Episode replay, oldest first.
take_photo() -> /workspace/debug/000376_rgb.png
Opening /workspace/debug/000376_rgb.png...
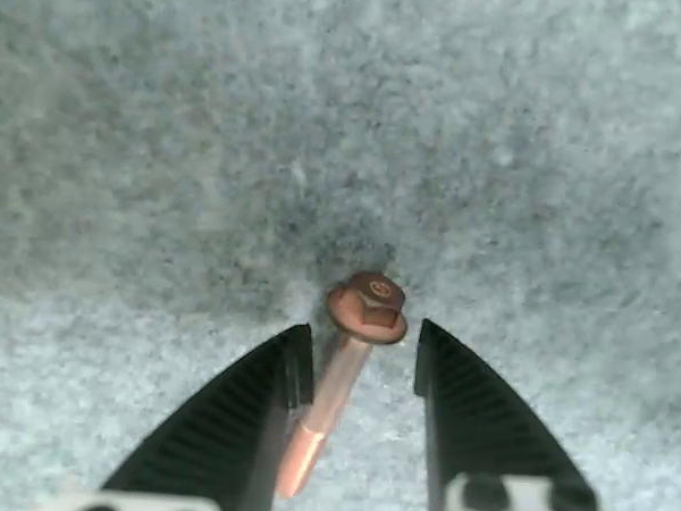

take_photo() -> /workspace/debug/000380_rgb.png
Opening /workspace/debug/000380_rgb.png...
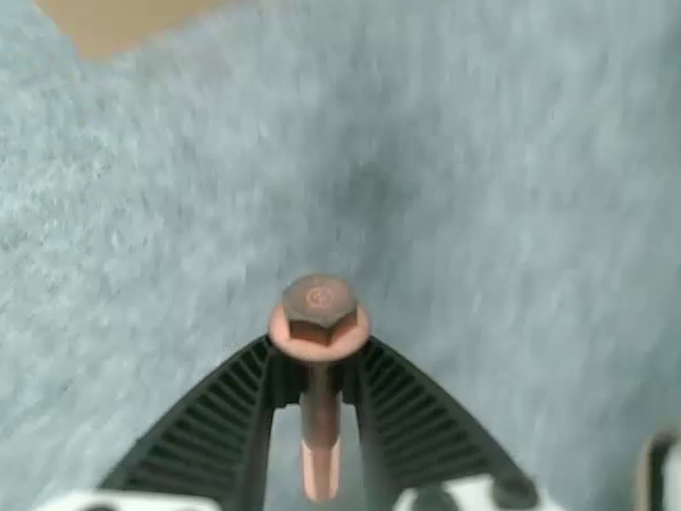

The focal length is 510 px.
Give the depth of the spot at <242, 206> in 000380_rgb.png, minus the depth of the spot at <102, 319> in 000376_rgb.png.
0.145 metres
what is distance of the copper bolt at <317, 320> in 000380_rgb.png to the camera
0.114 metres
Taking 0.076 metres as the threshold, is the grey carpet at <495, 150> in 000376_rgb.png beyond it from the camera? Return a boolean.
True
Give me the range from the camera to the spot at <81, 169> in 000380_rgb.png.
0.277 metres
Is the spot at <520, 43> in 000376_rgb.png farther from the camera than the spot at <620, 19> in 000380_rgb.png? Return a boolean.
False
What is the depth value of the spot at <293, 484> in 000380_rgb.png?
0.251 metres
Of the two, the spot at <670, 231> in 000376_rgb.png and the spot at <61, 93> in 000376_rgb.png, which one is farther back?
The spot at <670, 231> in 000376_rgb.png
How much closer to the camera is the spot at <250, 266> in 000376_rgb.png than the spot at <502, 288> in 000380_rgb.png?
0.143 metres
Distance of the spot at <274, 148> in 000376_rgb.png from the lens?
0.115 metres
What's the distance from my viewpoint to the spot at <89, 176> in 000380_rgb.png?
0.277 metres
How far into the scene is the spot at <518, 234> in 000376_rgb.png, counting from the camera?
0.133 metres
